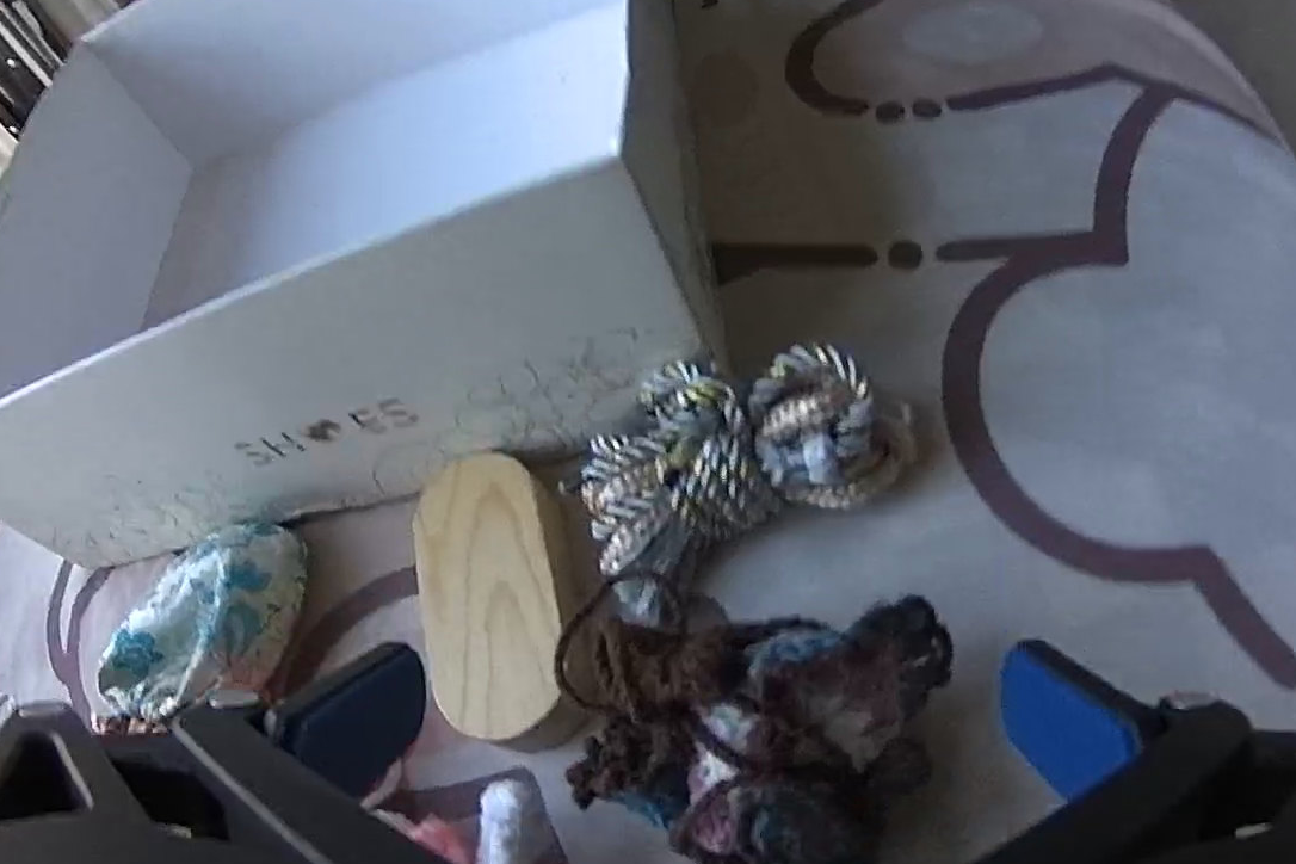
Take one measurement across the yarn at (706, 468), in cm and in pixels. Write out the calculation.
True span ~ 8.6 cm
Edge pixels: (593, 536), (863, 375)
Apparent span = sqrt((863 - 593)**2 + (536 - 375)**2) = 314 px
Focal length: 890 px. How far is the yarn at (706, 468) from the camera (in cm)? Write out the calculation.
Distance = focal length * true span / apparent span = 890 * 8.6 / 314 = 24.4 cm
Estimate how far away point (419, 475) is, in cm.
27.9
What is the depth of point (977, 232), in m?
0.294
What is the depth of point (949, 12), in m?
0.356
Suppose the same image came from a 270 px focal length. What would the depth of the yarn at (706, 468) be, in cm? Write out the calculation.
Distance = focal length * true span / apparent span = 270 * 8.6 / 314 = 7.4 cm
